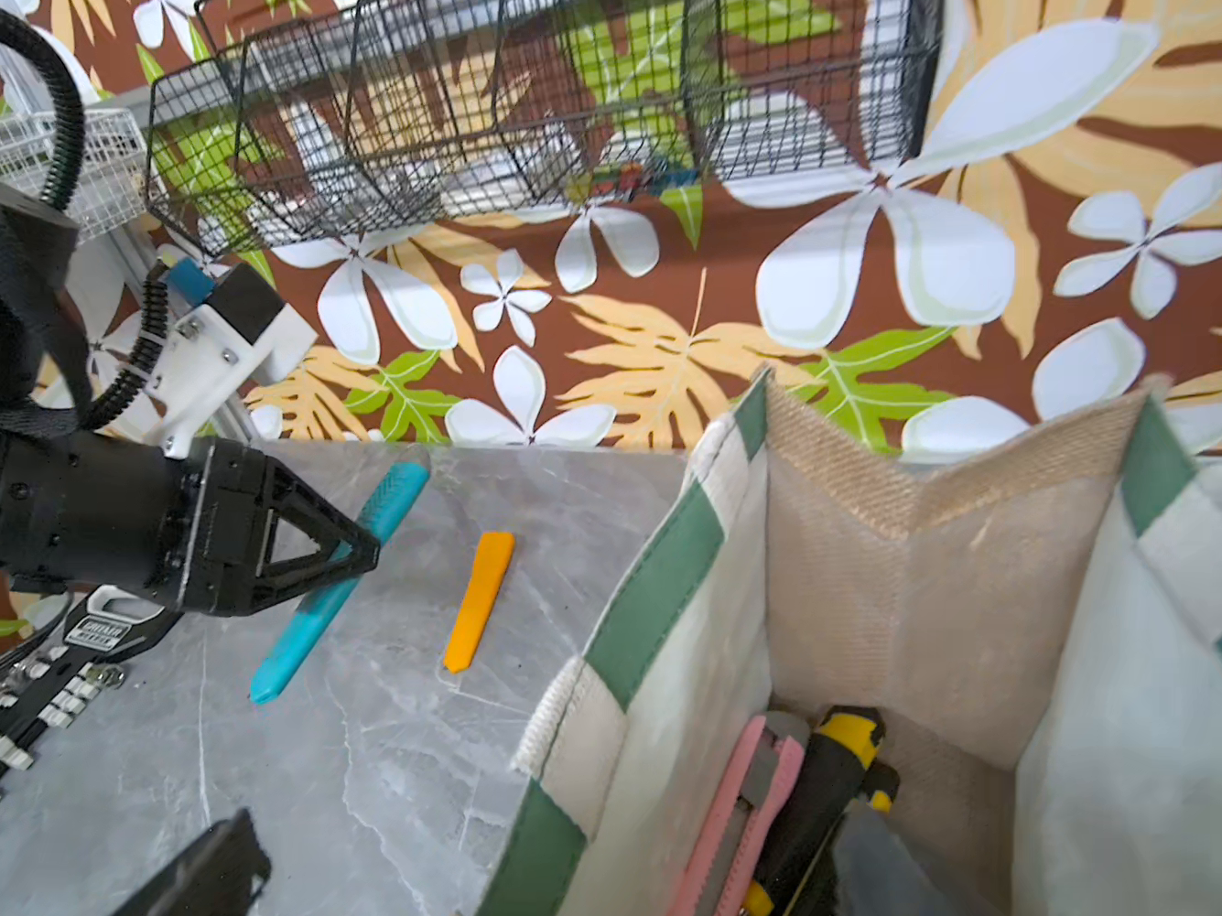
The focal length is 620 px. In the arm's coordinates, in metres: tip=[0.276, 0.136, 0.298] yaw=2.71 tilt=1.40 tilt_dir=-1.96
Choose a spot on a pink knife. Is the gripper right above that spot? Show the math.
Pink knife: pixel (732, 848)
Spot straight below the gripper: below the picture
Gap right in the picture ≈ 0.045 m
Gap up in the picture ≈ 0.108 m
Picture right, in the arm's axes = (cos(yaw), sin(yaw)) = (cos(2.71), sin(2.71)) = (-0.908, 0.418)
Picture up, in the arm's axes = (-sin(yaw), cos(yaw)) = (-0.418, -0.908)
Move = gap right * picture right + gap up * picture up = 0.045 * (-0.908, 0.418) + 0.108 * (-0.418, -0.908) = (-0.086, -0.079) m
Goal = tip + move = (0.276, 0.136) + (-0.086, -0.079) = (0.190, 0.057) m
Distance to move = sqrt((-0.086)^2 + (-0.079)^2) = 0.117 m
Lined up (within 0.02 m)? 0.117 >= 0.02, so no
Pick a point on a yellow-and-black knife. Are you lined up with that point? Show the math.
Yellow-and-black knife: pixel (817, 812)
Spot straight below the gripper: below the picture
Gap right in the picture ≈ 0.092 m
Gap up in the picture ≈ 0.125 m
Picture right, in the arm's axes = (cos(yaw), sin(yaw)) = (cos(2.71), sin(2.71)) = (-0.908, 0.418)
Picture up, in the arm's axes = (-sin(yaw), cos(yaw)) = (-0.418, -0.908)
Move = gap right * picture right + gap up * picture up = 0.092 * (-0.908, 0.418) + 0.125 * (-0.418, -0.908) = (-0.136, -0.075) m
Goal = tip + move = (0.276, 0.136) + (-0.136, -0.075) = (0.140, 0.061) m
Distance to move = sqrt((-0.136)^2 + (-0.075)^2) = 0.155 m
Lined up (within 0.02 m)? 0.155 >= 0.02, so no
